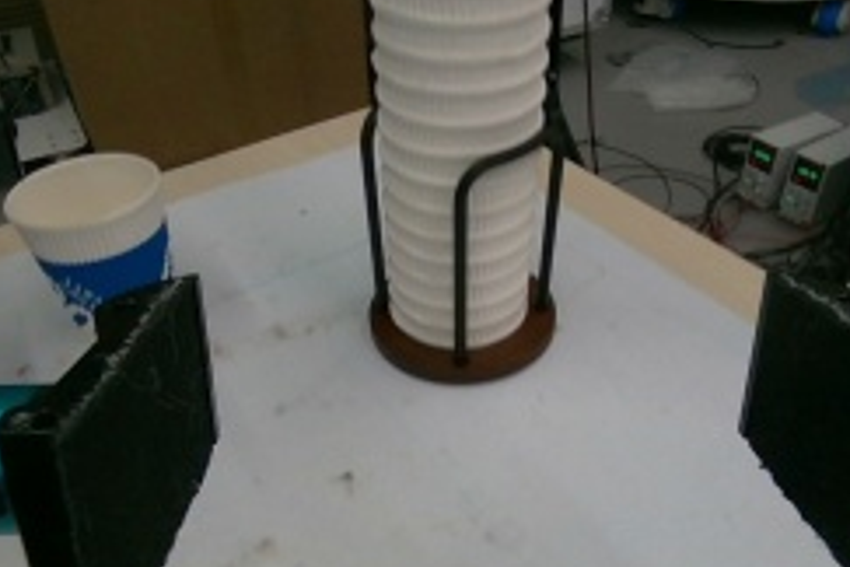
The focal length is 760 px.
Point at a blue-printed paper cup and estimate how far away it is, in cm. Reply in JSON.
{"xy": [89, 208], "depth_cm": 40.9}
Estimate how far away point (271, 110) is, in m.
1.974
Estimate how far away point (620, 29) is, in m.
2.565
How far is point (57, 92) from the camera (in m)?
2.050
